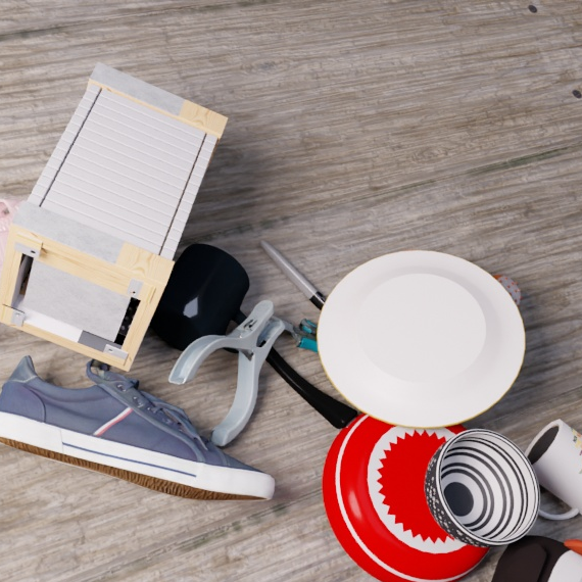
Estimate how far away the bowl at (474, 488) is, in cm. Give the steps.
Endpoints: (481, 428), (481, 547)
True size ≈ 12.3 cm
Apparent size = 547 - 428 = 119 px
Focal length ≈ 940 px
Distance from the camera = focal length × true size / apparent size = 940 × 12.3 / 119 = 97.2 cm
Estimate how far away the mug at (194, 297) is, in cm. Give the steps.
Endpoints: (219, 248), (178, 350)
True size ≈ 12.2 cm
Apparent size = √((219 - 178)² + (350 - 248)²) = 110 px
Distance from the camera = focal length × true size / apparent size = 940 × 12.2 / 110 = 104.3 cm
